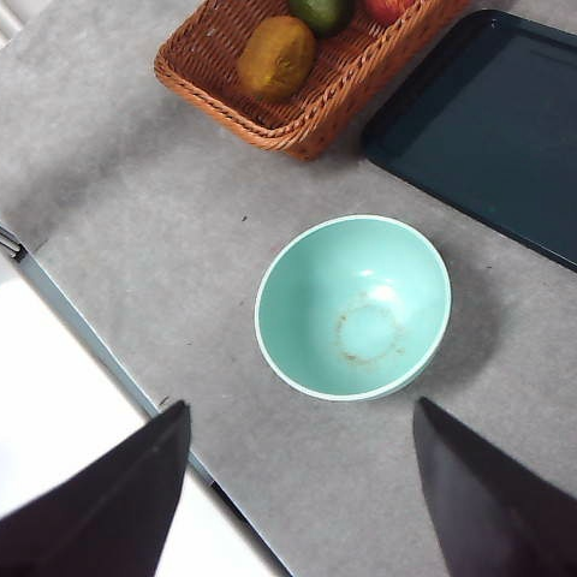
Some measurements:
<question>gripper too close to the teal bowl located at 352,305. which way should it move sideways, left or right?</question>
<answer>Left.</answer>
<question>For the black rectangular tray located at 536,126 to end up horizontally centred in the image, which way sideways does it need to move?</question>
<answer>Left.</answer>
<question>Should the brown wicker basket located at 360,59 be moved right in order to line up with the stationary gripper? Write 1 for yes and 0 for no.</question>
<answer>0</answer>
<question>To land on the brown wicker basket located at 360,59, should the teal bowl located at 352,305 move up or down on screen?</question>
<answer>Up.</answer>
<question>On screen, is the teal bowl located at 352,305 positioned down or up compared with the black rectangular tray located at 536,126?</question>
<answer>Down.</answer>
